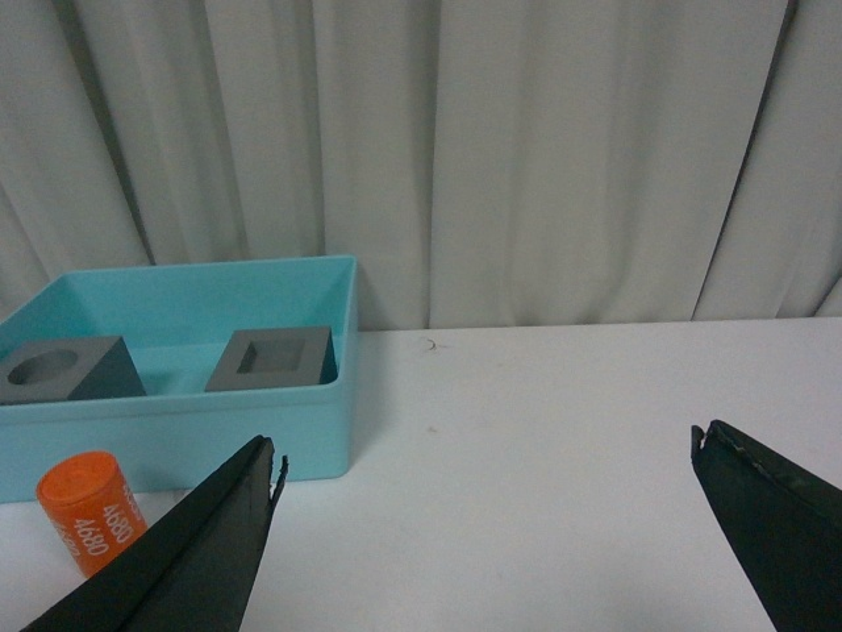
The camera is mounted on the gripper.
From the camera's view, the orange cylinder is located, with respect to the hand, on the left.
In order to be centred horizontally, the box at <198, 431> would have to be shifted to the right.
